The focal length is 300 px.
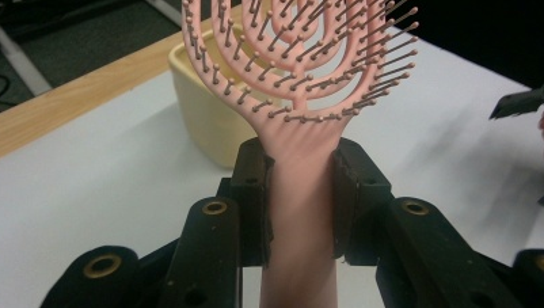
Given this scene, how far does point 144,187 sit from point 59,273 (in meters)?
0.098

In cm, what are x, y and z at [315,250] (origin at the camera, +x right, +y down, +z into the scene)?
(1.4, 3.1, 9.5)

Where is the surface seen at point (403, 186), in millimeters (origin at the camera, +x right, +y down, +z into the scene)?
(140, 35, 314)

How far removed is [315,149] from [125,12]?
1931mm

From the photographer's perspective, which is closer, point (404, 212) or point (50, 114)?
point (404, 212)

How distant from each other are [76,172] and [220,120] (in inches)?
6.96

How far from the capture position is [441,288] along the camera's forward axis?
0.048 metres

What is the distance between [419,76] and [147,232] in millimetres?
407

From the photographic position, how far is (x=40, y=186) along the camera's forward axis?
293 mm

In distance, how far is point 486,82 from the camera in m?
0.423

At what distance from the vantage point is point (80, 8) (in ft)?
5.399

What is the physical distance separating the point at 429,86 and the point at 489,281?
42.5 centimetres

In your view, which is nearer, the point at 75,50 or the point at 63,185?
the point at 63,185

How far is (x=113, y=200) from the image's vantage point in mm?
289

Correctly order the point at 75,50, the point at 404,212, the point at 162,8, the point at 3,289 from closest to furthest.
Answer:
the point at 404,212 < the point at 3,289 < the point at 75,50 < the point at 162,8

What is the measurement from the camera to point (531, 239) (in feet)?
0.935

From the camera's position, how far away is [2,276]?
0.243 meters

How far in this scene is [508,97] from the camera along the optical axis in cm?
26.3

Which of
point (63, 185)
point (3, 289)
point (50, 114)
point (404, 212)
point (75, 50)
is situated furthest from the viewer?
point (75, 50)

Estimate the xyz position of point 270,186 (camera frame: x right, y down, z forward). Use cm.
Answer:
(0.0, 1.0, 9.3)

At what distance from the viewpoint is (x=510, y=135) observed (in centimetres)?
36.4

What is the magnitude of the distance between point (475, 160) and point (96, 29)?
1802 millimetres

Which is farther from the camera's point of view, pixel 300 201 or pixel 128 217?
pixel 128 217
